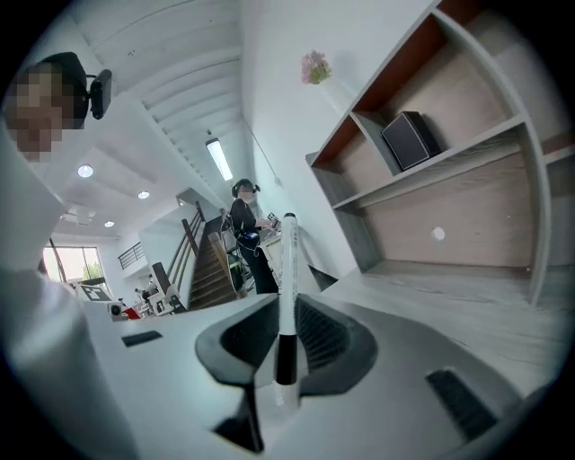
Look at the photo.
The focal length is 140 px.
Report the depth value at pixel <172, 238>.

I'd say 2655 mm.

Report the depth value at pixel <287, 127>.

I'd say 765 mm.

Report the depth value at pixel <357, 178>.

I'd say 474 mm.

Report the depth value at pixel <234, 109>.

I'd say 1291 mm.

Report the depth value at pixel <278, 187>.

I'd say 1539 mm.

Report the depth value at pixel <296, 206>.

I'd say 1301 mm.

